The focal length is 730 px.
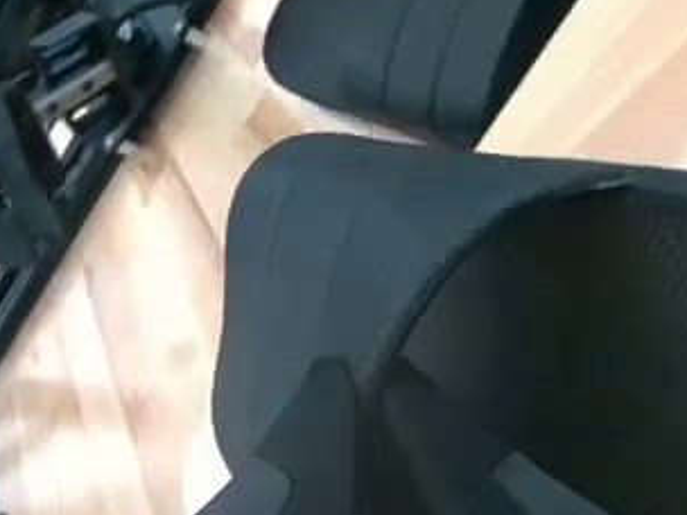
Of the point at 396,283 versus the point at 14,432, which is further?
the point at 14,432

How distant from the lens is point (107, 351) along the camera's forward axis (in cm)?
54.9

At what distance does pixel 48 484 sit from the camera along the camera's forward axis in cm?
55.5

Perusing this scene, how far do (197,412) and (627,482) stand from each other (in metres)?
0.364

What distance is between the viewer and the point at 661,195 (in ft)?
0.352

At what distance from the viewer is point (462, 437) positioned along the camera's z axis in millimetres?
79

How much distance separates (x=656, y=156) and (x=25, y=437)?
1.837 ft

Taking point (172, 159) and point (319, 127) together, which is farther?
point (172, 159)

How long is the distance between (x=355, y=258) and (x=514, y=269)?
0.026 m

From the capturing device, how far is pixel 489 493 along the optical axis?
6.7 centimetres

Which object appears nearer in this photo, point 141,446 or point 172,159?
point 141,446

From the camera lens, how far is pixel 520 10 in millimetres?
281

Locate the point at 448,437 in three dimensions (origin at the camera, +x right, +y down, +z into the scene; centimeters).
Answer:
(1.1, 1.9, 7.9)

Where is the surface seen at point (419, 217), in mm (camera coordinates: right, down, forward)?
(11, -6, 105)

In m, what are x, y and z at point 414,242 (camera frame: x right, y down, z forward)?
(0.010, -0.002, 0.103)

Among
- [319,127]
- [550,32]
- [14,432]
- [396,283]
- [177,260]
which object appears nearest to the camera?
[396,283]

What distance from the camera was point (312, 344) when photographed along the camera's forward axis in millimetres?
113

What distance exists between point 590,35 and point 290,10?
0.688 feet

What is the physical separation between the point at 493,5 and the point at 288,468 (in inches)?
10.01

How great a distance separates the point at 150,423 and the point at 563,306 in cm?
41.1

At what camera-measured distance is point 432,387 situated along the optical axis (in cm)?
9.4

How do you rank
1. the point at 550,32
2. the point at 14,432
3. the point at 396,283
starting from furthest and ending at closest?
the point at 14,432 → the point at 550,32 → the point at 396,283

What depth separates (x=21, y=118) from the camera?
1.024 feet
